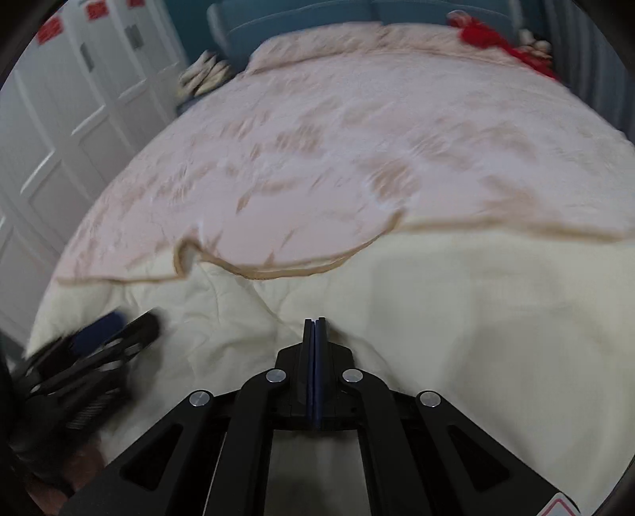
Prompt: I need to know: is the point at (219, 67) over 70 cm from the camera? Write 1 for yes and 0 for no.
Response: 1

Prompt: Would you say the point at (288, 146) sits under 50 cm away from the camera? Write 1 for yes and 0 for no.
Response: 1

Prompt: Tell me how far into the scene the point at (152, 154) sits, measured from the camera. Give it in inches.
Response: Roughly 19.0 in

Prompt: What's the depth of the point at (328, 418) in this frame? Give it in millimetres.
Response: Roughly 64 mm

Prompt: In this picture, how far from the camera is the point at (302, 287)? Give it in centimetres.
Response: Roughly 15.2 cm

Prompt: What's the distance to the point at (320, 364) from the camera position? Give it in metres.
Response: Roughly 0.086 m

